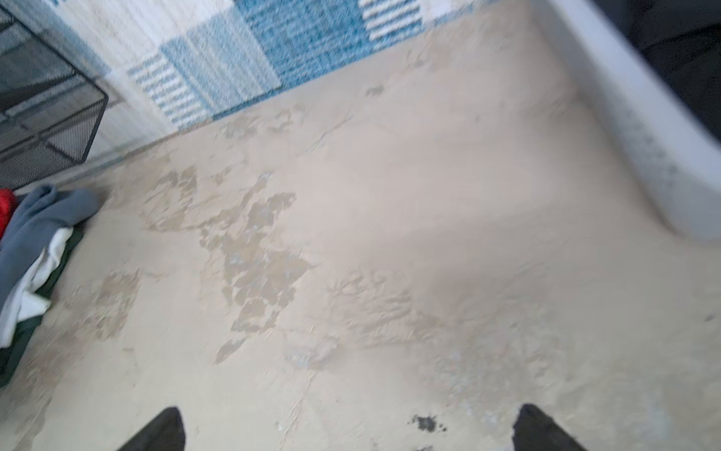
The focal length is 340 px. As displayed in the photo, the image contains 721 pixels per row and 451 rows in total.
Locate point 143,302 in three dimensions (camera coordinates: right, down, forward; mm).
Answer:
(-248, 83, 373)

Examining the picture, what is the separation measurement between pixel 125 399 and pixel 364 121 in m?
0.360

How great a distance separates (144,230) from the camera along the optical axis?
44.2 centimetres

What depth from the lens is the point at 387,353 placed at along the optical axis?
249 mm

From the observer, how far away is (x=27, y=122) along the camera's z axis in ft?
1.731

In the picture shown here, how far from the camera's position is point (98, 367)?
0.350m

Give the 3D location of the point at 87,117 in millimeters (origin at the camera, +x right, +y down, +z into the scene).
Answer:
(-398, -146, 482)

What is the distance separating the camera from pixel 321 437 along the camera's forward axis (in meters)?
0.236

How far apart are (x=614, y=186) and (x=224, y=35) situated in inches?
18.29

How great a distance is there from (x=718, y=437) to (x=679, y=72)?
0.188 metres

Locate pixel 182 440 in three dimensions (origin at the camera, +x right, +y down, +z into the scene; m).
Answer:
(-0.051, 0.057, 0.092)

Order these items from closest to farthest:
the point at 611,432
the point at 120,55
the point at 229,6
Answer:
the point at 611,432 → the point at 229,6 → the point at 120,55

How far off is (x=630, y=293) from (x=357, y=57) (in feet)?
1.279

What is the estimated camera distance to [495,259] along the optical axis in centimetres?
25.5

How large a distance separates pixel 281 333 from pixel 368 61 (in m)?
0.330

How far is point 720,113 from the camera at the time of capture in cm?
19.4

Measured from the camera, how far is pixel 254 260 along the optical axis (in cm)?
34.2

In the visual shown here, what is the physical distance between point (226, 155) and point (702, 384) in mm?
483

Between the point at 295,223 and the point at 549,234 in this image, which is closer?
the point at 549,234

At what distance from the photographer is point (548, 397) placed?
0.203m

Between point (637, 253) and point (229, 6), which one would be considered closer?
point (637, 253)

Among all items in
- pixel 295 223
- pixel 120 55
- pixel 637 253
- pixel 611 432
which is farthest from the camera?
pixel 120 55
